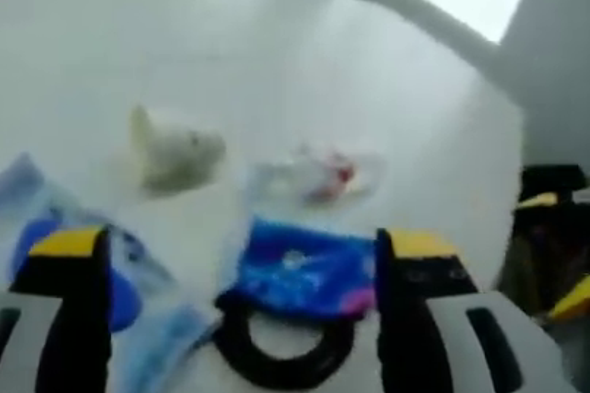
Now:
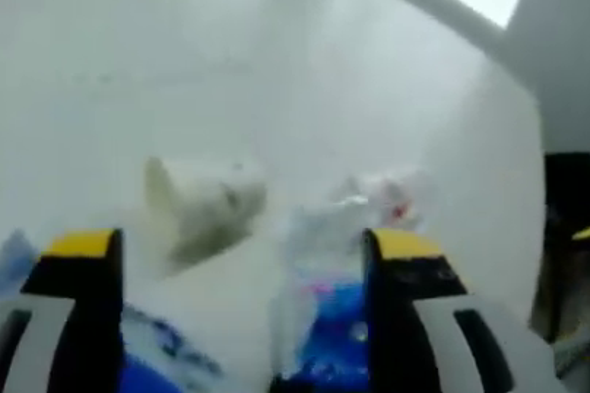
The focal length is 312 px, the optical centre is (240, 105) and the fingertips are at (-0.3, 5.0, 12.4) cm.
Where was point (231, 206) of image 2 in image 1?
[194, 146]
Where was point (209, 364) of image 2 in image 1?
[162, 271]
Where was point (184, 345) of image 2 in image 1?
[145, 254]
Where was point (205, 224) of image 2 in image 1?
[172, 161]
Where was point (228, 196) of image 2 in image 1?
[193, 139]
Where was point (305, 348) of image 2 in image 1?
[252, 273]
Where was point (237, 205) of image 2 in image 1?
[198, 145]
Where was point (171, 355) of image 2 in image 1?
[133, 261]
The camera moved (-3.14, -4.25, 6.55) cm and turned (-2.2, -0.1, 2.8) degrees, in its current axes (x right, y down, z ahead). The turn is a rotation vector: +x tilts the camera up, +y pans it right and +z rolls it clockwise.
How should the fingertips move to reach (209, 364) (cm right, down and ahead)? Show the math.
Same point in image 1: (162, 271)
Lens distortion: too large to triangulate
Estimated depth ≈ 14.6 cm
Right of the camera ≈ -1.9 cm
Down from the camera ≈ 16.5 cm
From the fingertips = (right, down, depth) − fingertips = (-1.9, 16.5, 14.6) − (-0.3, 5.0, 12.4) = (-1.6, 11.5, 2.2) cm
Would the fingertips close on that exact spot? no
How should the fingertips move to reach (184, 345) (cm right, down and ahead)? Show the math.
Same point in image 1: (145, 254)
Lens distortion: too large to triangulate
Estimated depth ≈ 15.3 cm
Right of the camera ≈ -3.5 cm
Down from the camera ≈ 15.4 cm
From the fingertips = (right, down, depth) − fingertips = (-3.5, 15.4, 15.3) − (-0.3, 5.0, 12.4) = (-3.2, 10.4, 2.9) cm
Would the fingertips close on that exact spot? no
